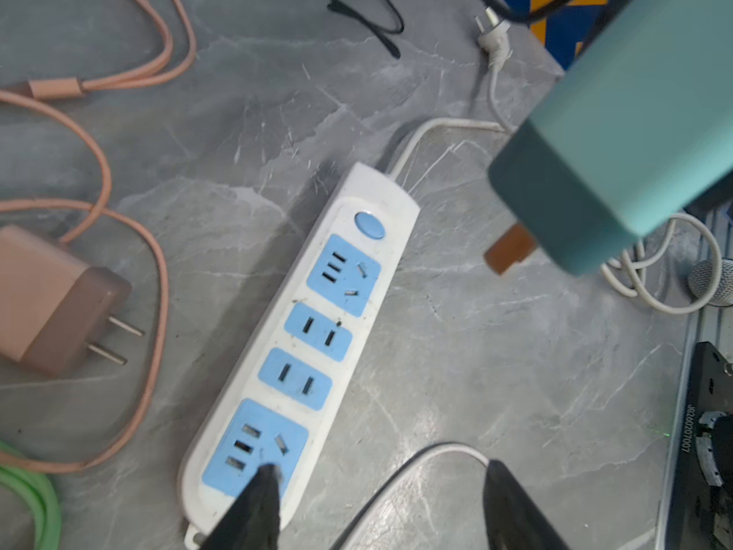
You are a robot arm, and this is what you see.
Input: I'd like the distance from the camera to the spot at pixel (444,172). Measure in metres. Roughly is fine.
Output: The spot at pixel (444,172) sits about 0.30 m away.
Input: Estimate the distance between the camera and the spot at pixel (654,359). Measure in metres. Roughly is fine.
Output: The camera is 0.35 m from the spot at pixel (654,359).
Input: Of the spot at pixel (561,330) and the spot at pixel (78,212), which lies nearer to the camera?
Output: The spot at pixel (78,212) sits closer.
Input: What is the Euclidean distance between the spot at pixel (358,430) and the spot at pixel (561,330), in metres? Roughly is fine.
Output: Approximately 0.19 m.
Input: Checking: how far is the spot at pixel (405,97) from my camera right now, in metres? Roughly is fine.
Output: That's 0.31 m.
